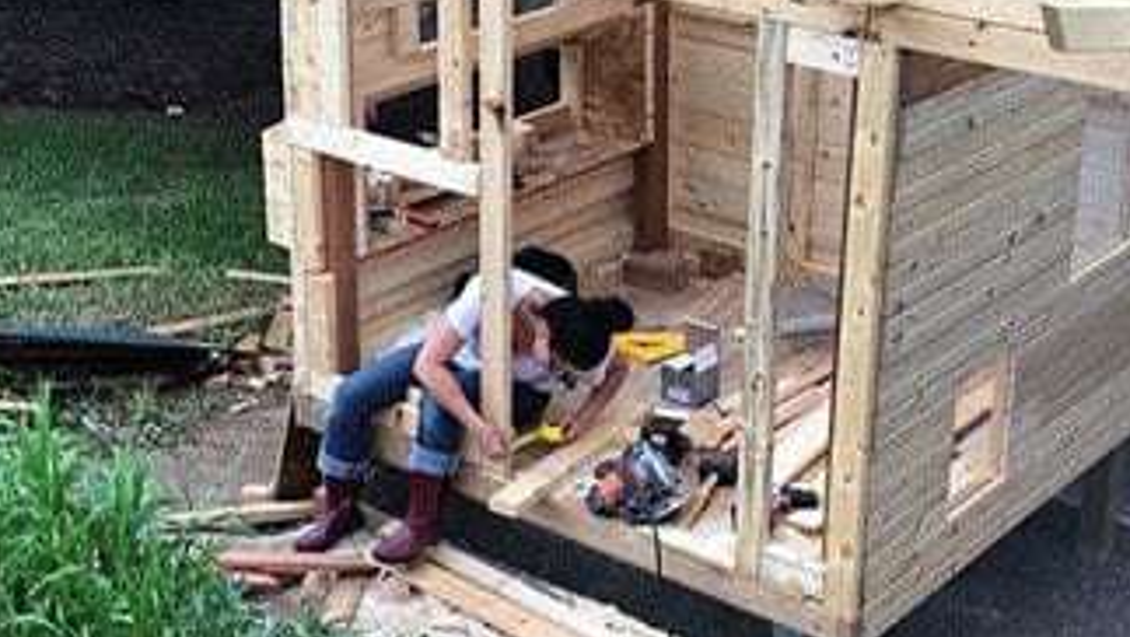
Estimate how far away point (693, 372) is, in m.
7.29
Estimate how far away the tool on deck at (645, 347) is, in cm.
764.5
